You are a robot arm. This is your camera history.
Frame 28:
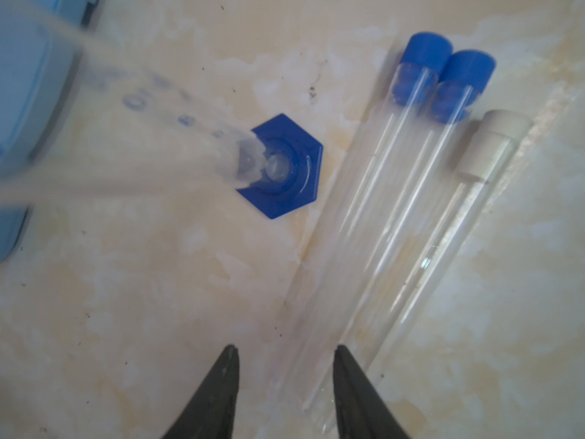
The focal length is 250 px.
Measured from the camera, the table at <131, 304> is 13.8 cm away.
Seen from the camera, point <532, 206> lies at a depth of 10.2 cm.
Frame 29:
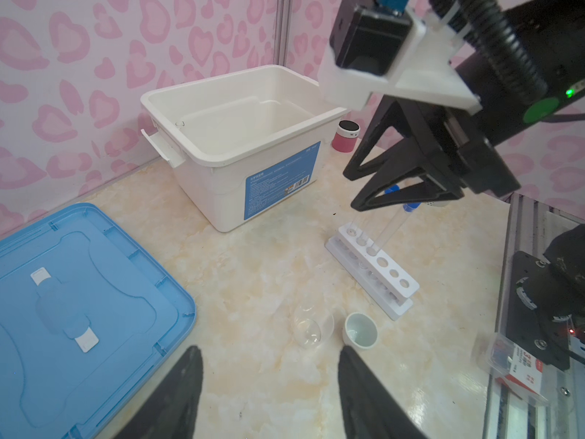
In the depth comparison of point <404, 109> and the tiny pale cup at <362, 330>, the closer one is point <404, 109>.
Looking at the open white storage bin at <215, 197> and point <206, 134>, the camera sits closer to the open white storage bin at <215, 197>.
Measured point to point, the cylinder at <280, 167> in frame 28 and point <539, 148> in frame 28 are 10.2 cm apart.
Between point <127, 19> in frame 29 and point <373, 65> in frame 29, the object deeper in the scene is point <127, 19> in frame 29.
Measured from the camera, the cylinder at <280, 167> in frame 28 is 10.8 cm away.
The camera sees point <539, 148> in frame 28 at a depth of 9.9 cm.
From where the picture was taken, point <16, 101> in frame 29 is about 33.9 cm away.
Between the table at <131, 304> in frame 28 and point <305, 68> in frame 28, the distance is 14.9 cm.
